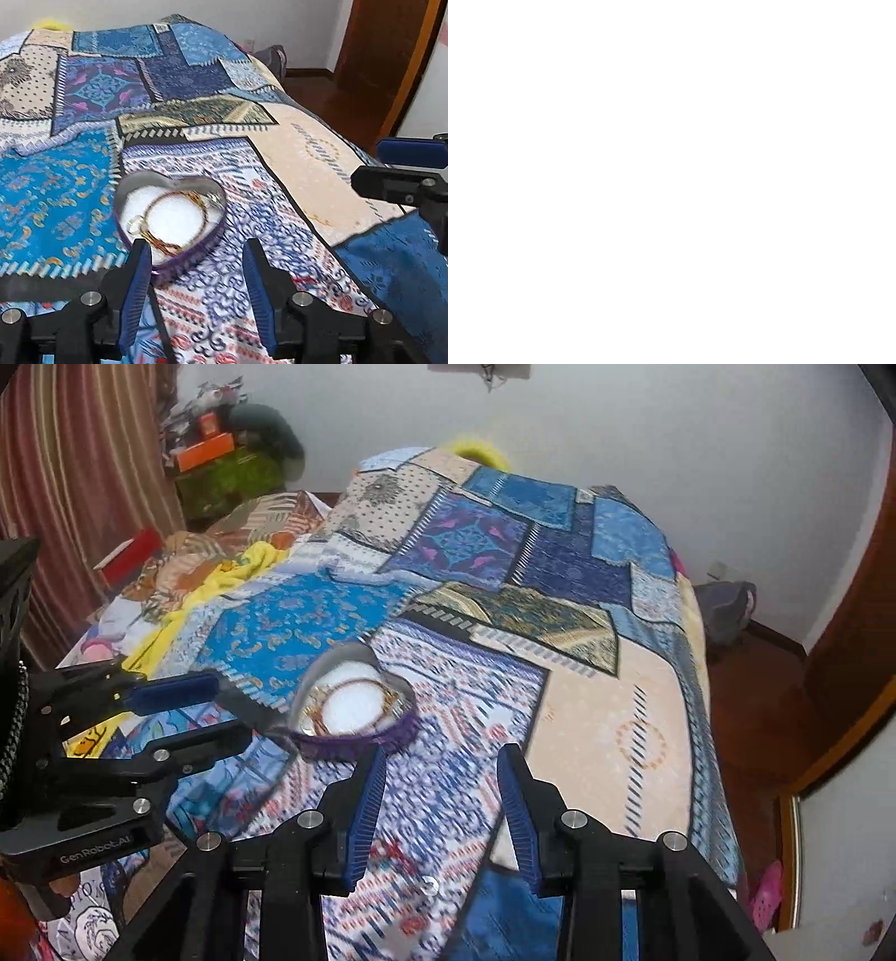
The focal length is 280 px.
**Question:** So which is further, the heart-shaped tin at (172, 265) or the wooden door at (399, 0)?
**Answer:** The wooden door.

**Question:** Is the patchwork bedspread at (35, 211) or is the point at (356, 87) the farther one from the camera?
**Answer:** The point at (356, 87).

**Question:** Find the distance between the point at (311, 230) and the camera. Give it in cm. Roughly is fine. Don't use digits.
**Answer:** Twenty-seven centimetres.

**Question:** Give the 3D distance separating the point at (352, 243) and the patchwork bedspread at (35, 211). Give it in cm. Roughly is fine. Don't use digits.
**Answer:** Thirty-two centimetres.

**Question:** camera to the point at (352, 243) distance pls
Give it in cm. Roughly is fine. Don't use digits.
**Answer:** Twenty-six centimetres.

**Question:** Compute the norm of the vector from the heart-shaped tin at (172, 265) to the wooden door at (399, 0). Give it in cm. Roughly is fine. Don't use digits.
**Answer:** Two hundred two centimetres.

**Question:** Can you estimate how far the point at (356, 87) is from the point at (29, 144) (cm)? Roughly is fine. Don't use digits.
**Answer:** Two hundred seven centimetres.

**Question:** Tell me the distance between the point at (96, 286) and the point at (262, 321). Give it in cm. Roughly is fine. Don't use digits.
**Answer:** Sixteen centimetres.

